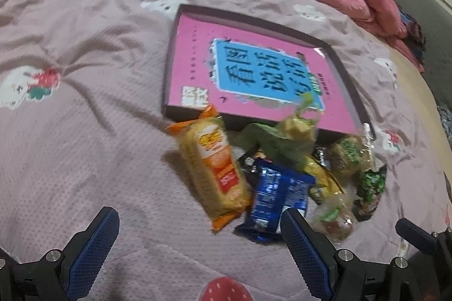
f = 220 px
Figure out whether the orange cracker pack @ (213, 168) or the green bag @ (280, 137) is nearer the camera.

The orange cracker pack.

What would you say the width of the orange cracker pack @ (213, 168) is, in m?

0.043 meters.

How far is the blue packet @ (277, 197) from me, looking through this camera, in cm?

17.7 centimeters.

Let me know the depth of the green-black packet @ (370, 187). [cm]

19.3 centimeters.

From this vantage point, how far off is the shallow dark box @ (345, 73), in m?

0.316 meters.

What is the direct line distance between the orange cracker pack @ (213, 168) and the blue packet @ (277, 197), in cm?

6.1 centimeters.

